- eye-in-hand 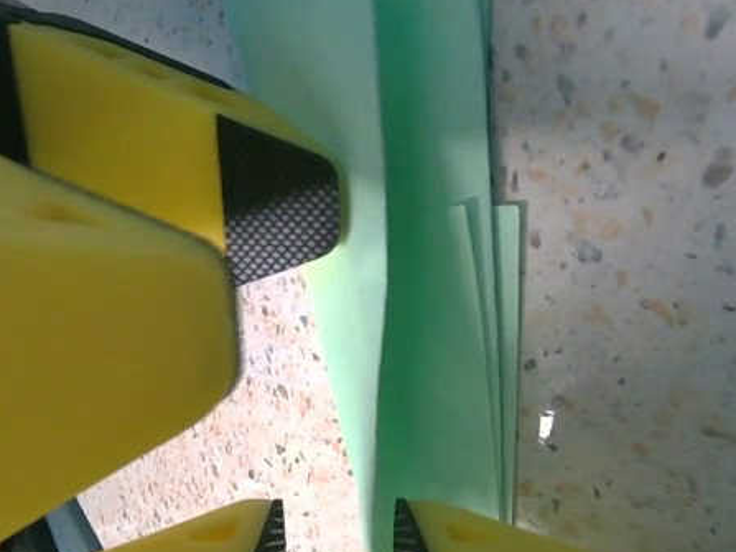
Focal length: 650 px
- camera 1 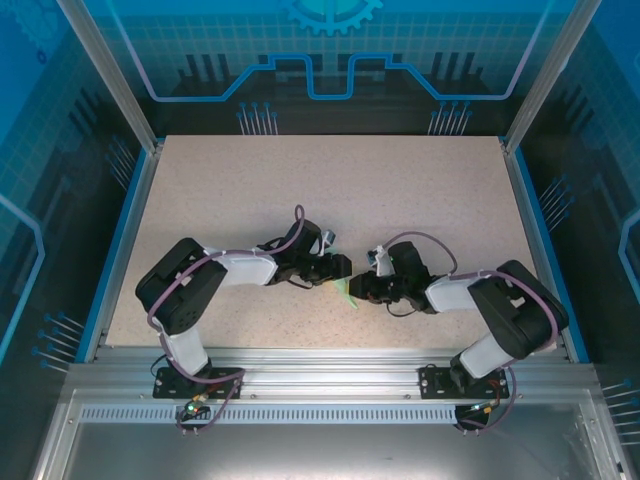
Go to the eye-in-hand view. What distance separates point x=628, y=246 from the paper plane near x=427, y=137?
0.039 meters

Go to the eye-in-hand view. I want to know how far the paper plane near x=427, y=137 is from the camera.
0.110 meters

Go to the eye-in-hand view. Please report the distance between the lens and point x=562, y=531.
0.094 meters

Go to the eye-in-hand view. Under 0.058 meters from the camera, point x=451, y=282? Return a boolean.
false

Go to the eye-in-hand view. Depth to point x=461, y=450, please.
0.108 meters

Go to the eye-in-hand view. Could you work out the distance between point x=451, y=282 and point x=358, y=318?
0.023 meters

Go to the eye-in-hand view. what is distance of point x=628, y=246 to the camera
0.085 meters

